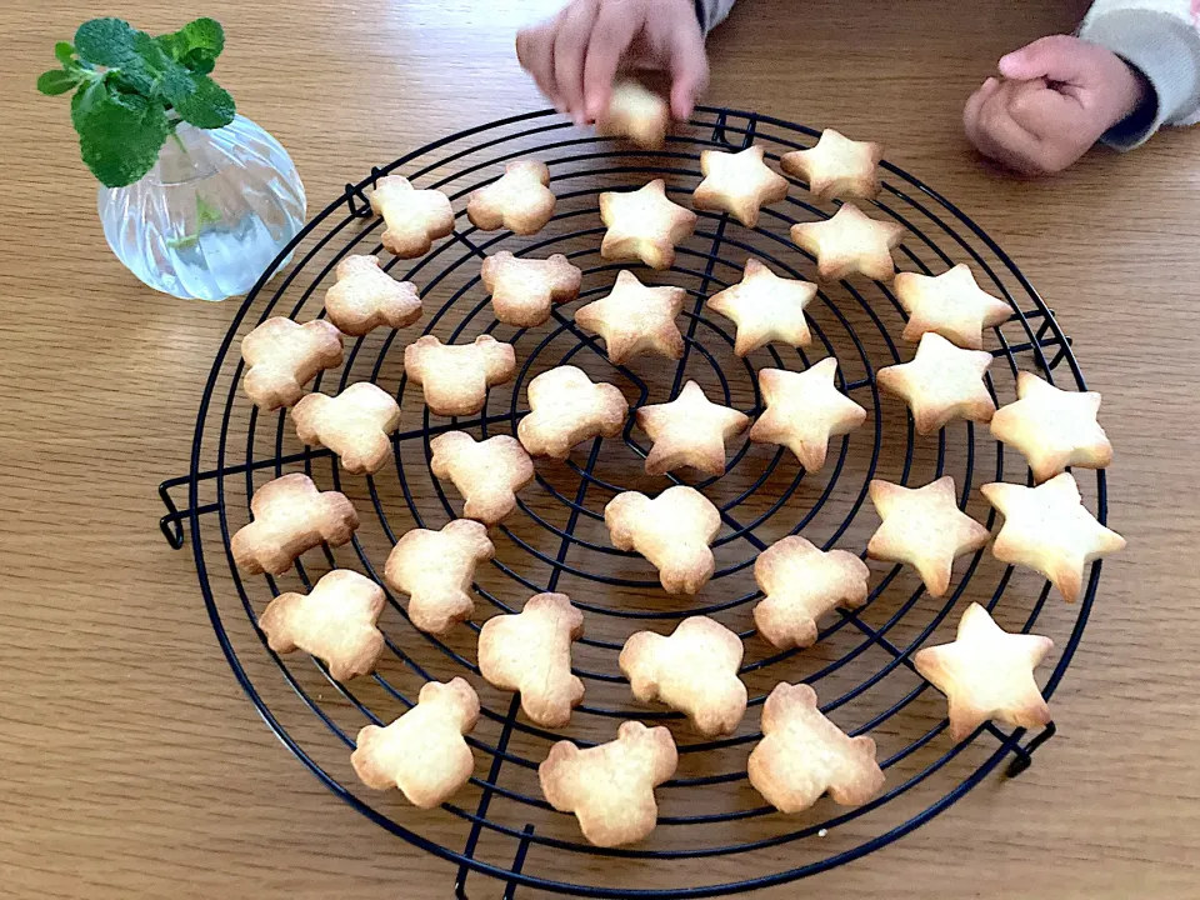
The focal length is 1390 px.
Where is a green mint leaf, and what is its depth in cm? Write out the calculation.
Pixel: (118, 134)
Opposite edges: (89, 85), (143, 175)
Size in the image = √((143 − 89)² + (175 − 85)²) = 105 px
Physical size ≈ 3.4 cm
Distance = focal length × physical size / size in the image = 1390 × 3.4 / 105 = 45.0 cm
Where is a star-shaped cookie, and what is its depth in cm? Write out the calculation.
Pixel: (1050, 531)
Opposite edges: (984, 485), (1091, 560)
Size in the image = √((1091 − 984)² + (560 − 485)²) = 131 px
Physical size ≈ 4.4 cm
Distance = focal length × physical size / size in the image = 1390 × 4.4 / 131 = 46.7 cm
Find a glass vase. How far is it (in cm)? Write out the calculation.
Pixel: (206, 211)
Opposite edges: (119, 259), (294, 166)
Size in the image = √((294 − 119)² + (259 − 166)²) = 198 px
Physical size ≈ 7.5 cm
Distance = focal length × physical size / size in the image = 1390 × 7.5 / 198 = 52.7 cm
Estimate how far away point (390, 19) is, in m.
0.646
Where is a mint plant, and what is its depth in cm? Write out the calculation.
Pixel: (138, 91)
Opposite edges: (73, 116), (223, 49)
Size in the image = √((223 − 73)² + (116 − 49)²) = 164 px
Physical size ≈ 5.4 cm
Distance = focal length × physical size / size in the image = 1390 × 5.4 / 164 = 45.8 cm
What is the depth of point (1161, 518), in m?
0.504
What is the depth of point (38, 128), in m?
0.615
